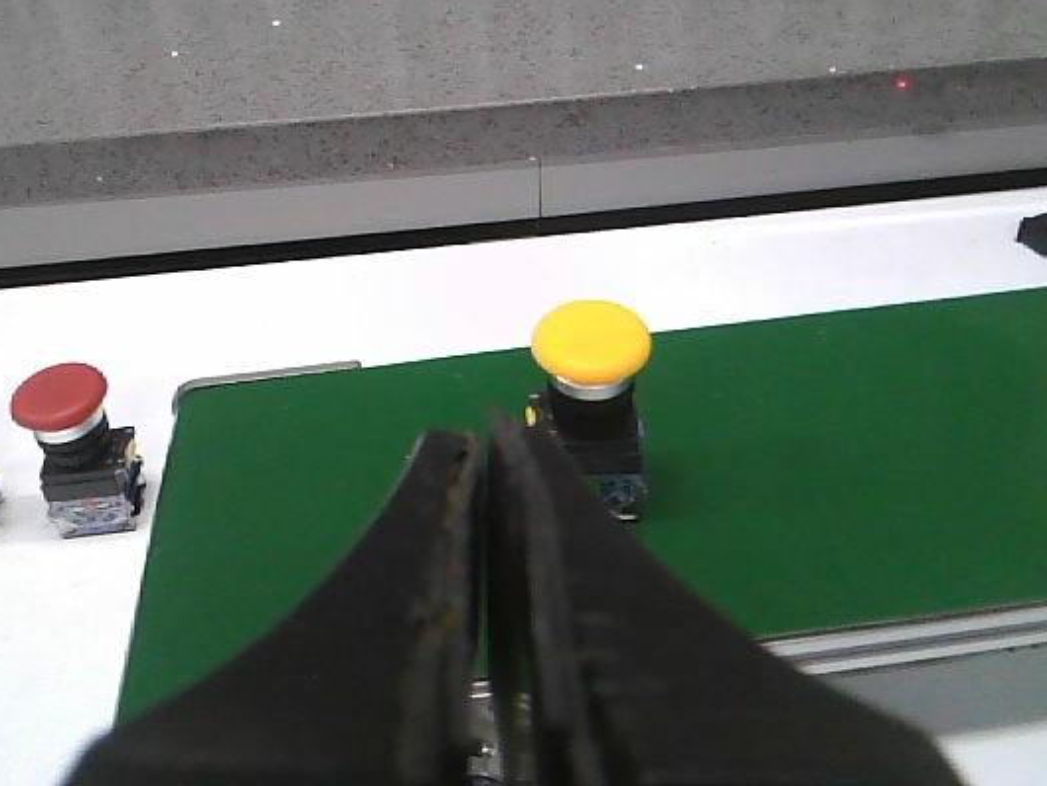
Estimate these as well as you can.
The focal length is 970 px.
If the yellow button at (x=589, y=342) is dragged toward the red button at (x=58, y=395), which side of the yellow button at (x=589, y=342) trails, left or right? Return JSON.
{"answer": "right"}
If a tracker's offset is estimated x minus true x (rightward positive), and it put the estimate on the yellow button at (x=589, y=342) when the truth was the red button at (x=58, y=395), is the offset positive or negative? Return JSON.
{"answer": "positive"}
